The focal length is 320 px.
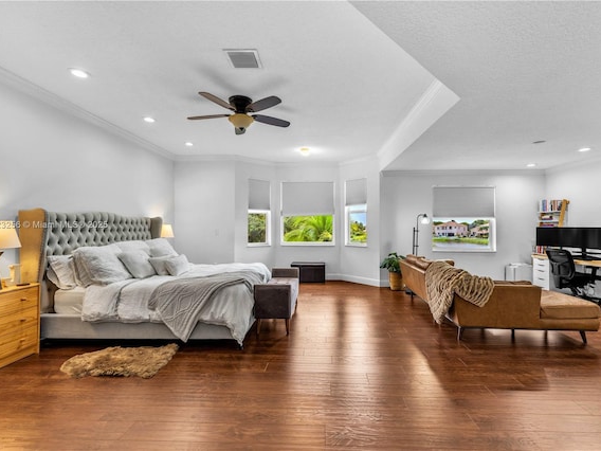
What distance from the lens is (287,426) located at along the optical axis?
2100 mm

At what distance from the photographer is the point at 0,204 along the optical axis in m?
3.34

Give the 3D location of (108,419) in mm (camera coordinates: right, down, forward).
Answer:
(-1292, 1309, 2216)

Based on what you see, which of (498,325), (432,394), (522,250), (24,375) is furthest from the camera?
(522,250)

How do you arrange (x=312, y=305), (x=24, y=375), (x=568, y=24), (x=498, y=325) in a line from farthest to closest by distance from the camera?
(x=312, y=305) → (x=498, y=325) → (x=24, y=375) → (x=568, y=24)

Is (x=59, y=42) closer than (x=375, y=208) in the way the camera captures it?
Yes

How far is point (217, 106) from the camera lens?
4049mm

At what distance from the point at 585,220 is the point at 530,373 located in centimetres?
468

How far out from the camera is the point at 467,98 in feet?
9.88

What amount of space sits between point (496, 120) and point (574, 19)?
6.23ft

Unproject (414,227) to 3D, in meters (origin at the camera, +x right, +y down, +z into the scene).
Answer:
(2.54, 0.03, 7.08)

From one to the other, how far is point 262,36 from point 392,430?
298cm

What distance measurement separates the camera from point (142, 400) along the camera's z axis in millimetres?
2443

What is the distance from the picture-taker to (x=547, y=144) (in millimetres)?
4653

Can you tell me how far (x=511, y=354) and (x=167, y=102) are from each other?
15.7 ft

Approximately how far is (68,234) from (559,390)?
206 inches

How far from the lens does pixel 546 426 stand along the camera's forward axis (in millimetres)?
2054

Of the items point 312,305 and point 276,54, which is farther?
point 312,305

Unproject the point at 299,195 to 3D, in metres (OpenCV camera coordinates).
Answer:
(0.00, -0.71, 7.56)

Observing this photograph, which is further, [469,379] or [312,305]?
[312,305]

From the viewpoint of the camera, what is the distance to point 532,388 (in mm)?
2527

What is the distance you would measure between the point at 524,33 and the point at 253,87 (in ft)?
7.97

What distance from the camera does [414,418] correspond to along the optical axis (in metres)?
2.15
